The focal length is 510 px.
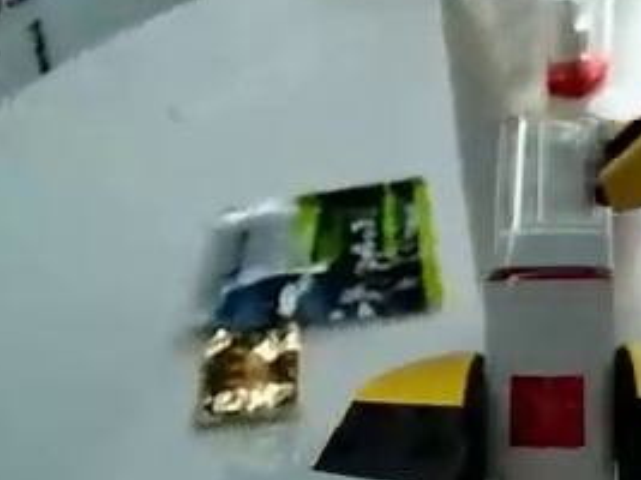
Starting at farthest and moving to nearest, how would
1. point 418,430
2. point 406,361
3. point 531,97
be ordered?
1. point 406,361
2. point 531,97
3. point 418,430

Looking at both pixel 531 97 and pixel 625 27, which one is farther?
pixel 625 27

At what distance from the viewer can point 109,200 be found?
0.46 metres

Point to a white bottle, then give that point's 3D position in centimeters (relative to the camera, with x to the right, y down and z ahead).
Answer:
[546,469], at (4.0, 4.8, 8.9)

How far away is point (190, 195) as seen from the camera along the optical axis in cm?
43.1

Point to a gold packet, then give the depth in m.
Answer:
[246, 373], 0.281 m

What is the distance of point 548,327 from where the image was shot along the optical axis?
0.10 metres

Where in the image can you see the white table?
[97,337]

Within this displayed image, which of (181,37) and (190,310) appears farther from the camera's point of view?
(181,37)

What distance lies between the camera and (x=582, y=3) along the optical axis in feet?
0.55

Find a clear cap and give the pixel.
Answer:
[550, 188]

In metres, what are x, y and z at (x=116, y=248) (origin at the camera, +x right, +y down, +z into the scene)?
(-0.174, 0.015, 0.405)

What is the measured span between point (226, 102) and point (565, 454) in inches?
20.82

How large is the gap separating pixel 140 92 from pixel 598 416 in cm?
68.4

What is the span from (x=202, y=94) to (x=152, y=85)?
0.13 metres

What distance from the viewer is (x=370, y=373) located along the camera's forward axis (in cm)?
26.0

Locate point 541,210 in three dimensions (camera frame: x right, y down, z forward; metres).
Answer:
(0.049, -0.006, 0.107)

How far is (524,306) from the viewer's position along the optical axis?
0.10 meters

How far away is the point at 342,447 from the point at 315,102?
452 millimetres

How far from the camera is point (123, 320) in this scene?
13.41 inches

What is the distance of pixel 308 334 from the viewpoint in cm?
29.1
